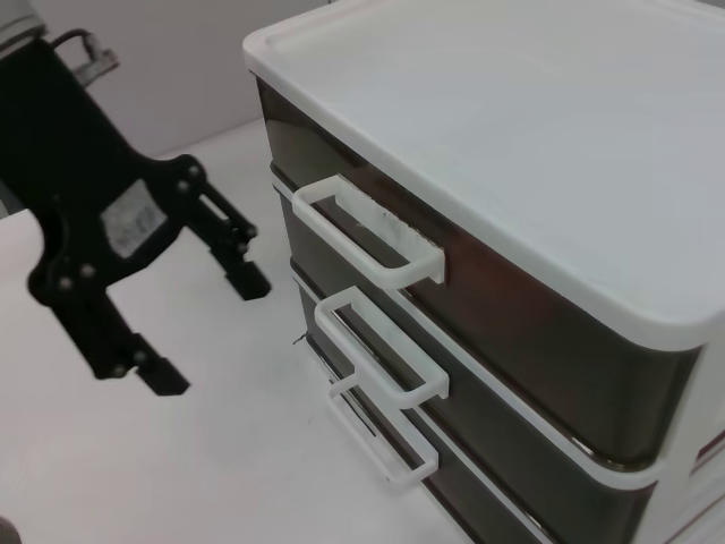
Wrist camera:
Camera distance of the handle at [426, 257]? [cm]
35.3

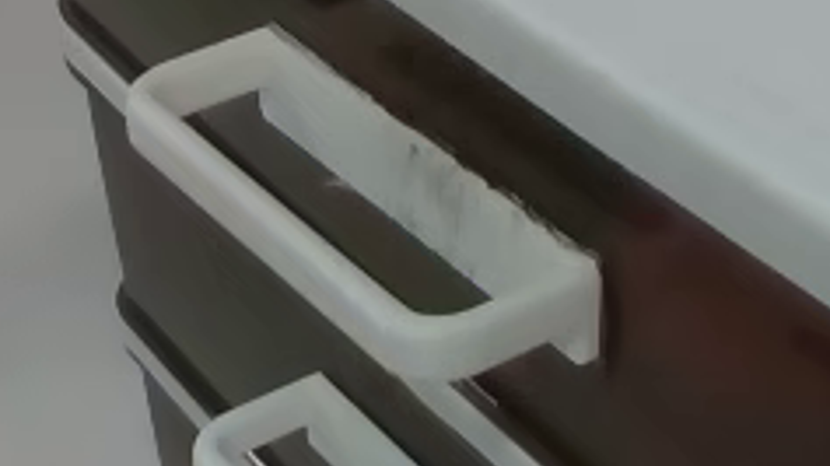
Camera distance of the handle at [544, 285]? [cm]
35.0

